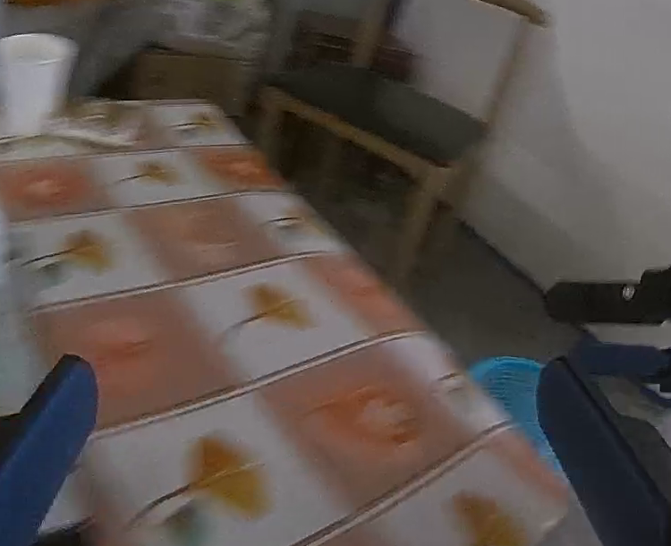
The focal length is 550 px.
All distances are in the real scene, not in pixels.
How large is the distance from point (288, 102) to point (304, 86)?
63 millimetres

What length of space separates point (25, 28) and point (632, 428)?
1.688 m

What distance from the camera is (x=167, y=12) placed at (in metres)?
1.360

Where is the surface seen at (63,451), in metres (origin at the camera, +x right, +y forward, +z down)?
(-0.050, 0.092, 0.035)

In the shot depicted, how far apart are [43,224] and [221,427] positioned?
0.691 feet

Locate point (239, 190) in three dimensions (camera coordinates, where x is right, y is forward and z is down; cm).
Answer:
(-8.6, 48.6, -7.4)

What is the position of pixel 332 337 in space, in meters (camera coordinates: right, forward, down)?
(-0.002, 0.359, 0.042)

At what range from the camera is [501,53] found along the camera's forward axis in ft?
4.689

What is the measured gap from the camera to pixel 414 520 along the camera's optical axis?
25.8 centimetres

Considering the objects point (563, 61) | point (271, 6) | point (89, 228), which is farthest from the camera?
point (271, 6)

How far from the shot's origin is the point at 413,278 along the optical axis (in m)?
1.324

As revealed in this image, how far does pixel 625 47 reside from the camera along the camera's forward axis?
1140mm

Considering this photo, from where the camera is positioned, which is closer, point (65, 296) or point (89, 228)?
point (65, 296)

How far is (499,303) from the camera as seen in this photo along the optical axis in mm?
1335

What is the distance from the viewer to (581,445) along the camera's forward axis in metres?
0.096

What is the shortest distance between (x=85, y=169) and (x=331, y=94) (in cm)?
67.0

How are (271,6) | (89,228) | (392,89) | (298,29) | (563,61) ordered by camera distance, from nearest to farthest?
(89,228) < (392,89) < (563,61) < (298,29) < (271,6)

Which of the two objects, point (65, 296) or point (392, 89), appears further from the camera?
point (392, 89)

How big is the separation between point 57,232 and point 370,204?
1.253 m

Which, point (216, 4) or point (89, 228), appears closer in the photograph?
point (89, 228)

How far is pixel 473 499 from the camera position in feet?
0.908

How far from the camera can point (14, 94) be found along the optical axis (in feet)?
1.382

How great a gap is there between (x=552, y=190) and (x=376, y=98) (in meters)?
0.577
